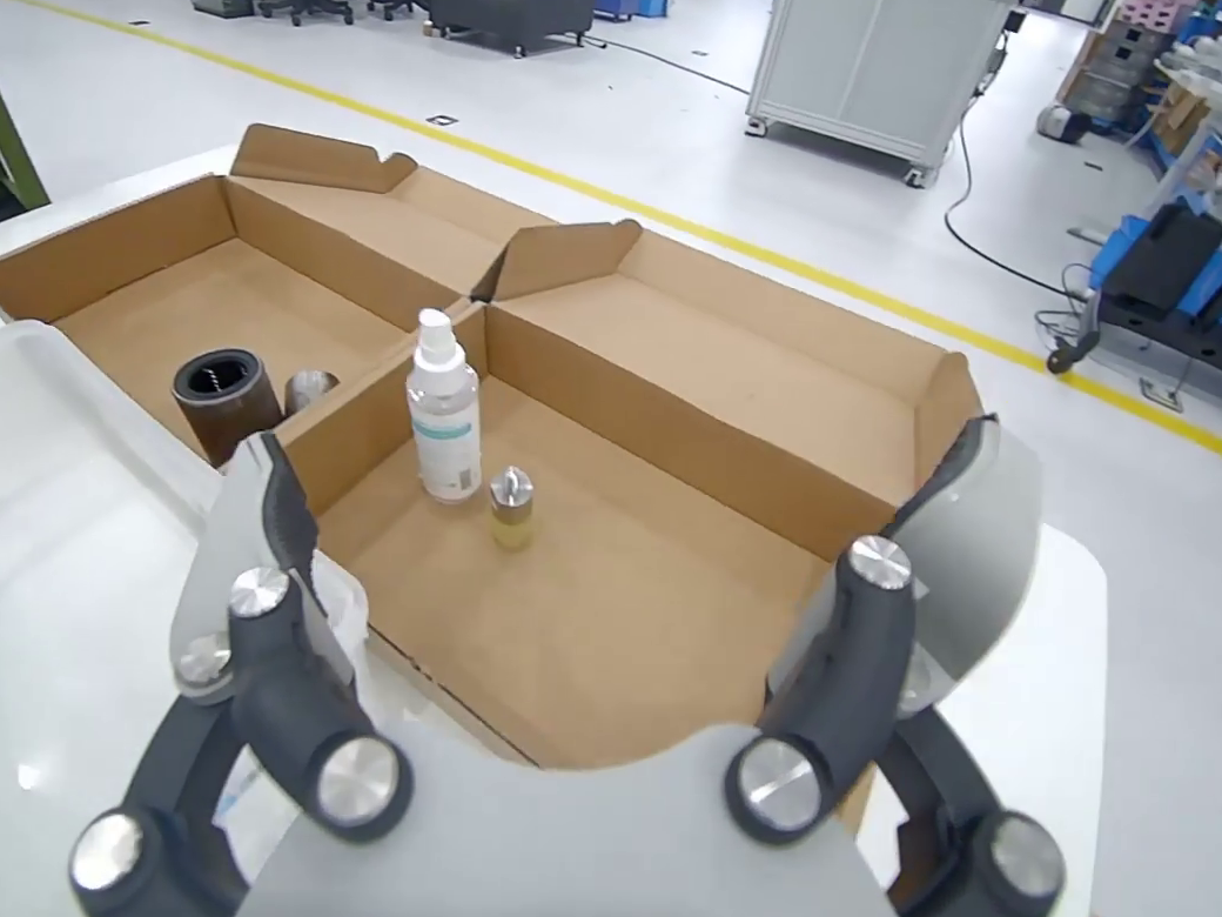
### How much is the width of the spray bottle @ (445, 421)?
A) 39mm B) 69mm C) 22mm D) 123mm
A

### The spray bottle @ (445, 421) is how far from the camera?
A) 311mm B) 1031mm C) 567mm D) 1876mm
A

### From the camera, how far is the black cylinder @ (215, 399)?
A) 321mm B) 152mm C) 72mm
A

